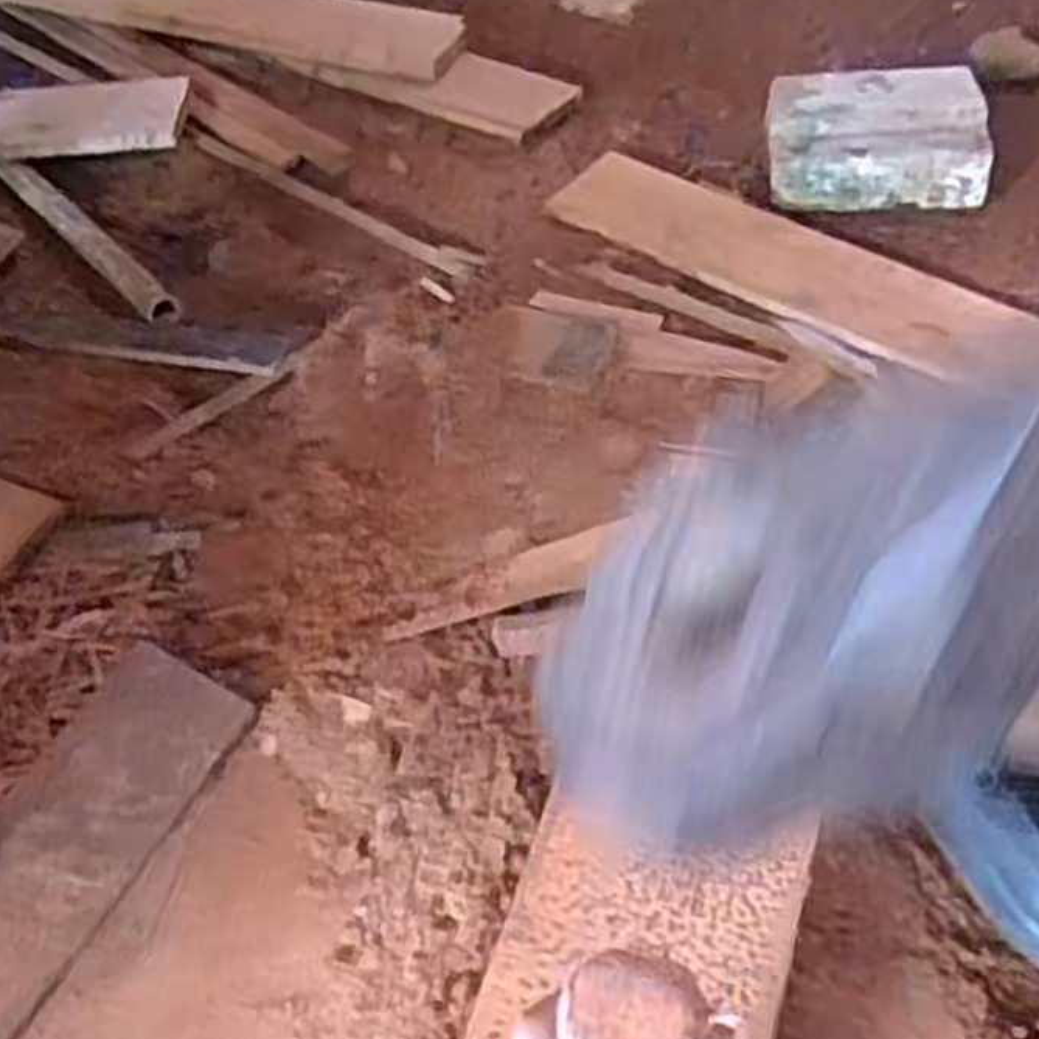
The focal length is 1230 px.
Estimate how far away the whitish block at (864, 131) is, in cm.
102.0
